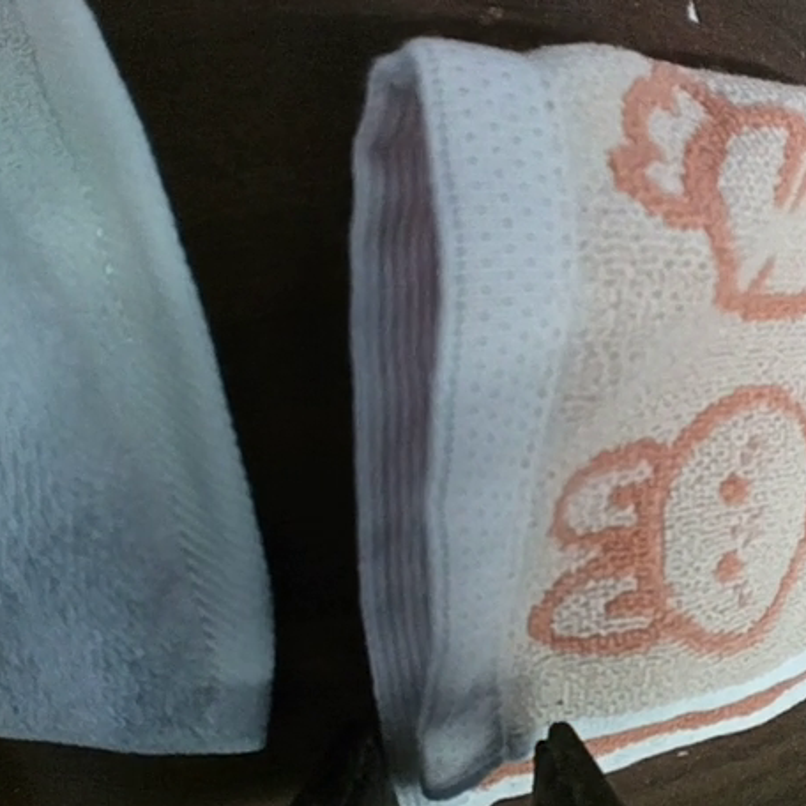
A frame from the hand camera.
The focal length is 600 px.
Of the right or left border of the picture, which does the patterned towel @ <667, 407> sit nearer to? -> Right
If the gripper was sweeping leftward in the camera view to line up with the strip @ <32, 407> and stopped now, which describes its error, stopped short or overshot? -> Stopped short
